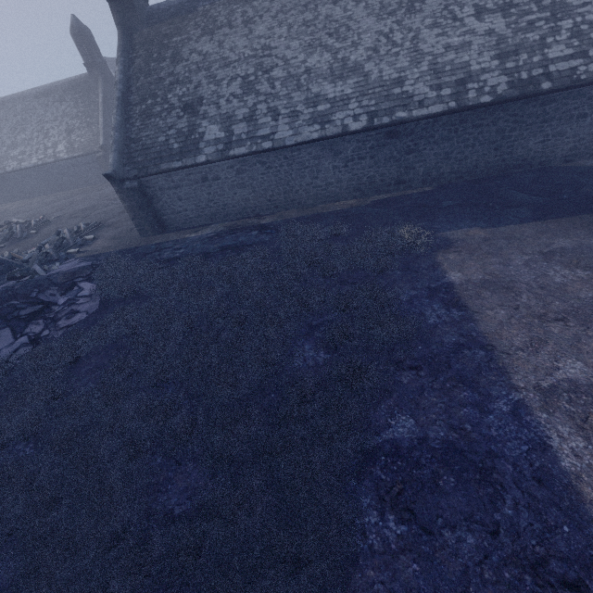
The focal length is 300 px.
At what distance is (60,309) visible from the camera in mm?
10727

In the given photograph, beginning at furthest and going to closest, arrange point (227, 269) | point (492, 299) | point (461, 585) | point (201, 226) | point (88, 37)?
point (88, 37), point (201, 226), point (227, 269), point (492, 299), point (461, 585)

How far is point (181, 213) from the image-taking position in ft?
48.6

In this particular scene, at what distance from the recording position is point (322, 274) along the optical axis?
30.6 ft

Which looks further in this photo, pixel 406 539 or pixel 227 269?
pixel 227 269

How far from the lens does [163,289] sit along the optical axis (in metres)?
9.95

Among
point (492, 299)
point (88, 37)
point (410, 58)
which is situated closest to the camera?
point (492, 299)

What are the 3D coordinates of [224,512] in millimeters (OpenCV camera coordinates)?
(-1047, 3155, 4324)

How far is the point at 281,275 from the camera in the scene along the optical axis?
30.5 feet

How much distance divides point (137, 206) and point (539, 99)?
17328mm

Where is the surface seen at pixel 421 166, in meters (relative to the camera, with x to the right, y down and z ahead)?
(5.36, -5.60, 12.76)

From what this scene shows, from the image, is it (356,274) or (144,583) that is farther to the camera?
(356,274)

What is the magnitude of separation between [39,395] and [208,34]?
1635 centimetres

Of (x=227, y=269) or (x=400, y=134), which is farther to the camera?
(x=400, y=134)

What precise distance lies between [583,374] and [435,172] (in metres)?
10.2

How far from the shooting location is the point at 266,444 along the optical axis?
17.1 ft

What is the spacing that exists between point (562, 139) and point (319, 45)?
35.1 feet

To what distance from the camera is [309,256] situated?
10.1 meters

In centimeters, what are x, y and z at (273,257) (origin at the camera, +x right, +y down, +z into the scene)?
(-81, -141, 1059)

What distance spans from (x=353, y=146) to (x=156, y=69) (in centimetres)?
1043

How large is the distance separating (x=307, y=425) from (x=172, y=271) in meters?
8.14

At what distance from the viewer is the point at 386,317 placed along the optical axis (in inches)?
268

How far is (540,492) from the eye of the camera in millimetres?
4113
